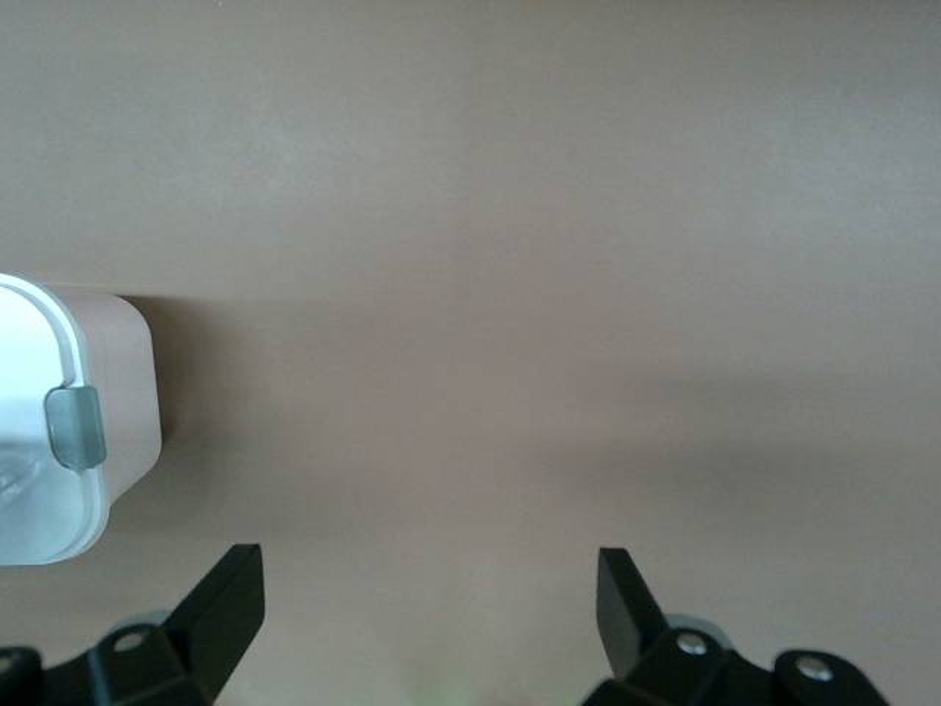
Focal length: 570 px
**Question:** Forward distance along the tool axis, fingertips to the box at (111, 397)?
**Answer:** Around 0.324 metres

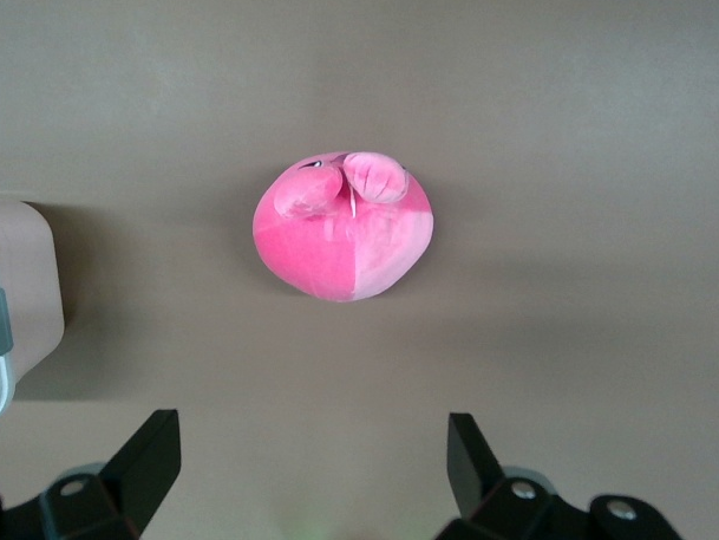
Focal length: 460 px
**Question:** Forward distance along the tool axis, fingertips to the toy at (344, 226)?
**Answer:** Around 0.241 metres

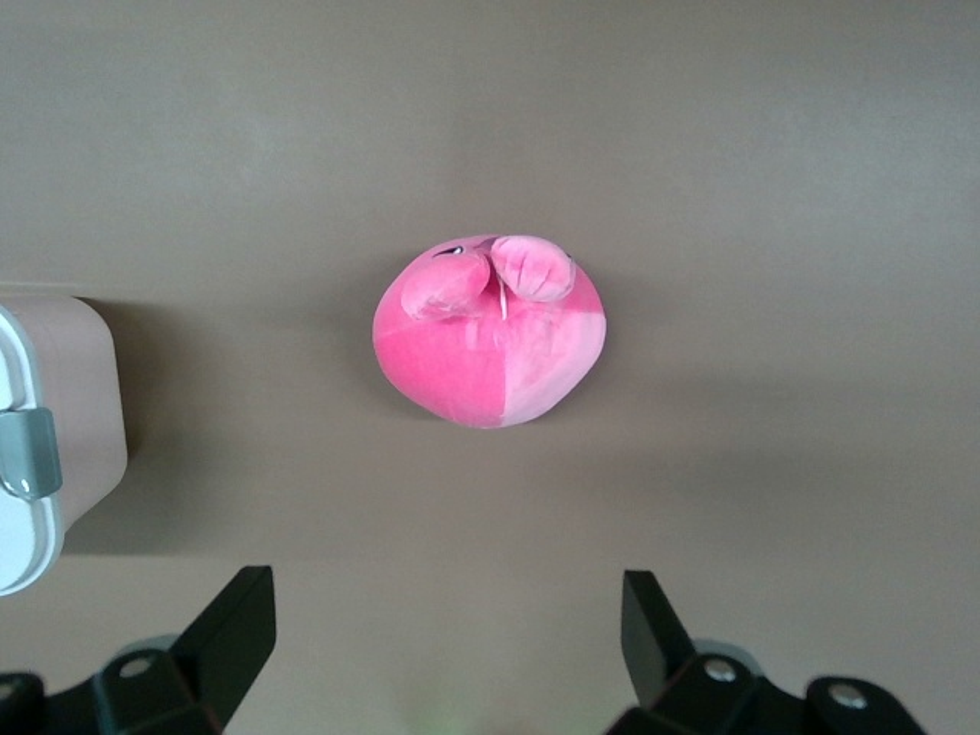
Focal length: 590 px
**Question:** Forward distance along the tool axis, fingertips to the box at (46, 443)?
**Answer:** Around 0.242 metres

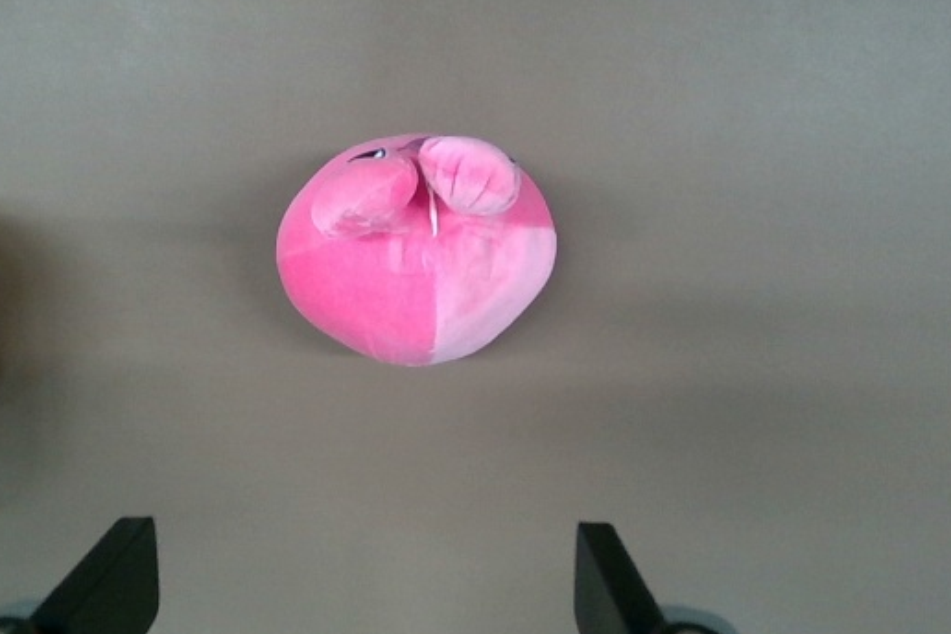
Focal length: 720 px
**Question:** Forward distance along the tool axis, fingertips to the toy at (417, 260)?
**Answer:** Around 0.245 metres

